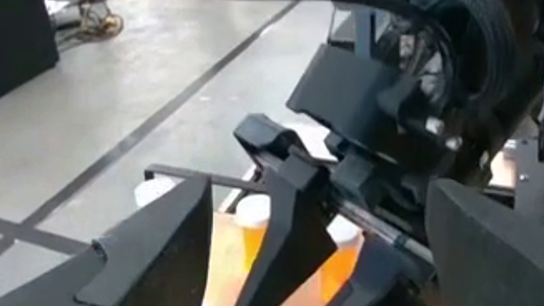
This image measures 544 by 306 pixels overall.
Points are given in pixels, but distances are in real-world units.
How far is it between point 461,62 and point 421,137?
0.118ft

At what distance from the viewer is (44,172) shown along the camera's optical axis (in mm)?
2432

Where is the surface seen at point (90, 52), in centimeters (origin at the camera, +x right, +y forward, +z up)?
(-124.9, 368.9, 69.7)

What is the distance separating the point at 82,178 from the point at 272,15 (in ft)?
7.32

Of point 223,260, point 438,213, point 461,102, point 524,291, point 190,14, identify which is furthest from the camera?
point 190,14

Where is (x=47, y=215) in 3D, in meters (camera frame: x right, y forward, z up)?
(-0.880, 2.147, -0.241)

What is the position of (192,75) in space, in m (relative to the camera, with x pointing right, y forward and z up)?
(-0.480, 3.235, 0.469)

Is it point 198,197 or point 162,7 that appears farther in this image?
point 162,7

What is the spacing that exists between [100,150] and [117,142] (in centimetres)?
9.0

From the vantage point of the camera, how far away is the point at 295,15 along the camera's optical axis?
4.03 m

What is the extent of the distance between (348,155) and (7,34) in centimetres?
334.4

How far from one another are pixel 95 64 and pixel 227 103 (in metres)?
1.16

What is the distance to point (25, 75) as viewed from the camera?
3.30 m

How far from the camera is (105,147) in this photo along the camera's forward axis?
2.58 meters

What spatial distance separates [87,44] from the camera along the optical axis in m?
3.82

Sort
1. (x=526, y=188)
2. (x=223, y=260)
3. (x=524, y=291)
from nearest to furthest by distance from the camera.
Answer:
(x=524, y=291) < (x=223, y=260) < (x=526, y=188)

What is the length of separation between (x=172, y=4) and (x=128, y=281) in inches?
184.76

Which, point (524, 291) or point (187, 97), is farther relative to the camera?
point (187, 97)

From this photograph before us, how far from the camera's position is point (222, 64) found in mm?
3352

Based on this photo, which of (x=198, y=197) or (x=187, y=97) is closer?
(x=198, y=197)

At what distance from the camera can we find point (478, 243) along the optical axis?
0.09m

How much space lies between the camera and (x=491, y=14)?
8.20 inches

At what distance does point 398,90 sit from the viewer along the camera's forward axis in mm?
225
